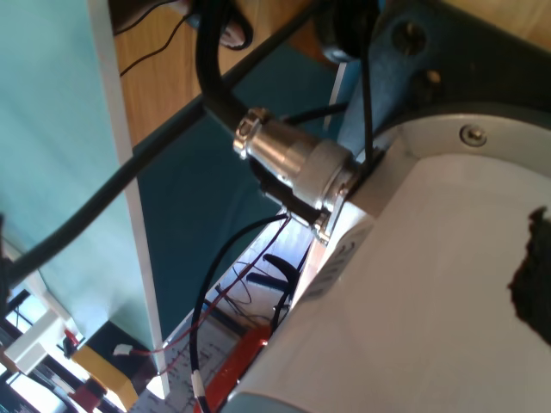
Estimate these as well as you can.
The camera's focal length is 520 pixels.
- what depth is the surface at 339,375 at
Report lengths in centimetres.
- From the lens, the surface at 339,375 is about 12.2 centimetres away.
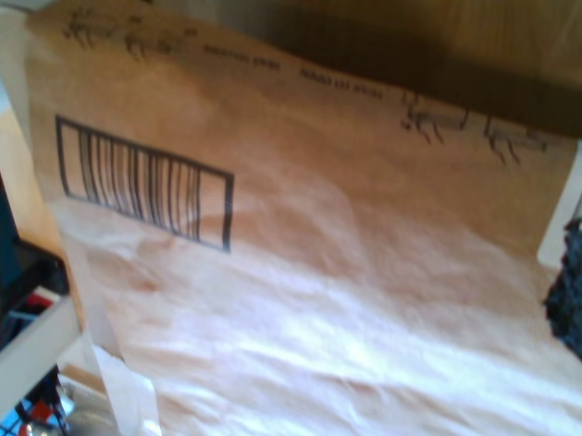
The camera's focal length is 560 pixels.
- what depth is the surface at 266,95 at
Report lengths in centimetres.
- From the lens, the surface at 266,95 is about 18.0 centimetres away.
